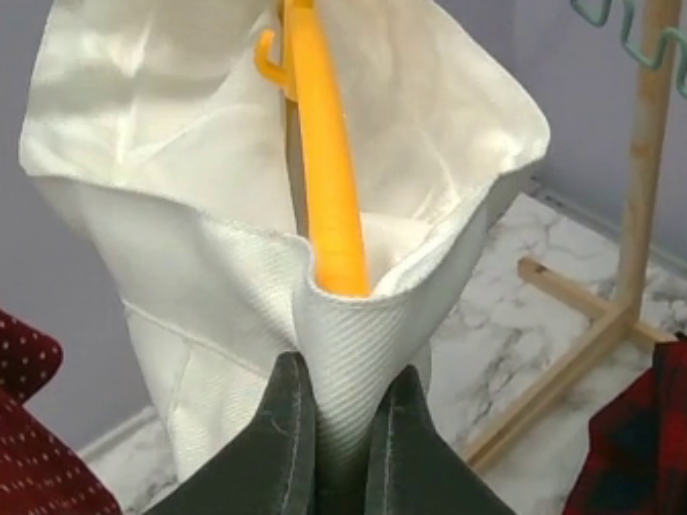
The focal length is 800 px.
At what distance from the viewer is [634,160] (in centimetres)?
65.1

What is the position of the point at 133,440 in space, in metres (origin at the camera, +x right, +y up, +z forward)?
(-0.207, -0.182, 0.805)

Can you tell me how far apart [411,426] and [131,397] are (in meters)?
0.755

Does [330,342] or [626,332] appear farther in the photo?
[626,332]

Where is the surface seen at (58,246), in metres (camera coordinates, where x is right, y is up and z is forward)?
(-0.241, 0.009, 0.695)

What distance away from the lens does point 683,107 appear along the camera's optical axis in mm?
802

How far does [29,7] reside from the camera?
0.597 meters

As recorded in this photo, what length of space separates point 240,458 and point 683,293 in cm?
82.0

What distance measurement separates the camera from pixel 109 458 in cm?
79.3

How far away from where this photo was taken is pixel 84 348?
75.8cm

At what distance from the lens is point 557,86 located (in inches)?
36.85

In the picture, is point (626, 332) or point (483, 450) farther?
point (626, 332)

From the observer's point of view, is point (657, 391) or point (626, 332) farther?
point (626, 332)

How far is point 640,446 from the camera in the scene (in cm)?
59.7

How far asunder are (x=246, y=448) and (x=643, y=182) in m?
0.628

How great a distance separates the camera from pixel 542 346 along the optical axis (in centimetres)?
80.3

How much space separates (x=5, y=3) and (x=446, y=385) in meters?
0.502
